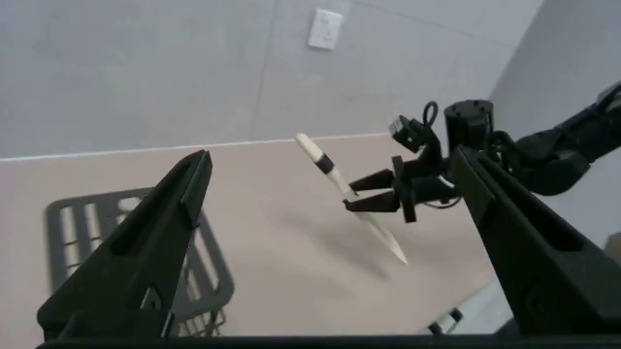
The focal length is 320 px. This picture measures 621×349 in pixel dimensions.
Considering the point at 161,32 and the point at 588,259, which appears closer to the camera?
the point at 588,259

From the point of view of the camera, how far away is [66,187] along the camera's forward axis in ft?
1.716

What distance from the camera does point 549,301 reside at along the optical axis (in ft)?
0.249

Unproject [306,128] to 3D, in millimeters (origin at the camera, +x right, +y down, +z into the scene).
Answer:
(-3, -156, 911)

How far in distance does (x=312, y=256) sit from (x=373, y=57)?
62.1 centimetres

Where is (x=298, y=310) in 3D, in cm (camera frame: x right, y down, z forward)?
(-1.3, 18.7, 46.3)

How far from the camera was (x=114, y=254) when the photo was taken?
0.080 metres

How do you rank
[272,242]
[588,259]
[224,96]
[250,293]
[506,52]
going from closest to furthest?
[588,259] → [250,293] → [272,242] → [224,96] → [506,52]

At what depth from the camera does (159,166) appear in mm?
631

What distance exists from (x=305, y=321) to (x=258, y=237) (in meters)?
0.167

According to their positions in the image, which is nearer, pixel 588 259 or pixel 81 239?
pixel 588 259

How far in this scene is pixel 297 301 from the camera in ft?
1.556

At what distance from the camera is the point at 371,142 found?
106.3cm

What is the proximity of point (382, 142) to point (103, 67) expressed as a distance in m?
0.824

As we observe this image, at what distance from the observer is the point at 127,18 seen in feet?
1.724

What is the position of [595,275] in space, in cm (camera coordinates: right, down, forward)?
(6.4, 2.1, 7.0)

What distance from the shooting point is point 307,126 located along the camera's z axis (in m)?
0.910

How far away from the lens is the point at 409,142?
1.457 feet

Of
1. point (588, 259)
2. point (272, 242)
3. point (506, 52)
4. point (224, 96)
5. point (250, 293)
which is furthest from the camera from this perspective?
point (506, 52)

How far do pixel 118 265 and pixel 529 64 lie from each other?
1514 millimetres

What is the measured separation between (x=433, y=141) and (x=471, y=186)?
0.352 metres

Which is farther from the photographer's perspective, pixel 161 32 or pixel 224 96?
pixel 224 96

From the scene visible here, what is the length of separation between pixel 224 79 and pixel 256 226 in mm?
335
